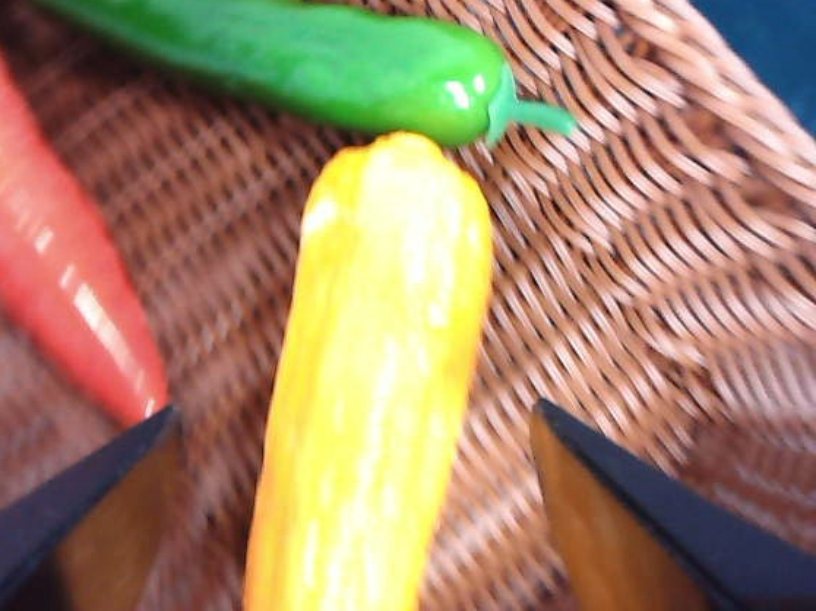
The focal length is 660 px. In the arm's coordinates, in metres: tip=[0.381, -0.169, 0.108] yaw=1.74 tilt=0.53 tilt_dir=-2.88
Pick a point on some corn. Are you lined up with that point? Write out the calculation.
Corn: at (378, 377)
Going straight down, the gripper lands at: (369, 414)
Offset right in the picture ≈ 0.002 m
Offset up in the picture ≈ 0.008 m
Picture right, in the arm's axes = (cos(yaw), sin(yaw)) = (cos(1.74), sin(1.74)) = (-0.168, 0.986)
Picture up, in the arm's axes = (-sin(yaw), cos(yaw)) = (-0.986, -0.168)
Move = offset right × picture right + offset up × picture up = 0.002 × (-0.168, 0.986) + 0.008 × (-0.986, -0.168) = (-0.008, 0.001) m
Goal = tip + move = (0.381, -0.169) + (-0.008, 0.001) = (0.373, -0.168) m
Distance to move = √((-0.008)² + 0.001²) = 0.008 m
Lined up (within 0.02 m)? 0.008 < 0.02, so yes
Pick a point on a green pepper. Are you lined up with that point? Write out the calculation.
Green pepper: at (290, 47)
Going straight down, the gripper lands at: (369, 414)
Offset right in the picture ≈ -0.020 m
Offset up in the picture ≈ 0.094 m
Picture right, in the arm's axes = (cos(yaw), sin(yaw)) = (cos(1.74), sin(1.74)) = (-0.168, 0.986)
Picture up, in the arm's axes = (-sin(yaw), cos(yaw)) = (-0.986, -0.168)
Move = offset right × picture right + offset up × picture up = -0.020 × (-0.168, 0.986) + 0.094 × (-0.986, -0.168) = (-0.089, -0.036) m
Goal = tip + move = (0.381, -0.169) + (-0.089, -0.036) = (0.292, -0.205) m
Distance to move = √((-0.089)² + (-0.036)²) = 0.096 m
Lined up (within 0.02 m)? 0.096 ≥ 0.02, so no
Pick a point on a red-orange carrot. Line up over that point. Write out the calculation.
Red-orange carrot: at (12, 203)
Going straight down, the gripper lands at: (369, 414)
Offset right in the picture ≈ -0.088 m
Offset up in the picture ≈ 0.051 m
Picture right, in the arm's axes = (cos(yaw), sin(yaw)) = (cos(1.74), sin(1.74)) = (-0.168, 0.986)
Picture up, in the arm's axes = (-sin(yaw), cos(yaw)) = (-0.986, -0.168)
Move = offset right × picture right + offset up × picture up = -0.088 × (-0.168, 0.986) + 0.051 × (-0.986, -0.168) = (-0.036, -0.095) m
Goal = tip + move = (0.381, -0.169) + (-0.036, -0.095) = (0.345, -0.264) m
Distance to move = √((-0.036)² + (-0.095)²) = 0.102 m
Lined up already (within 0.02 m)? 0.102 ≥ 0.02, so no
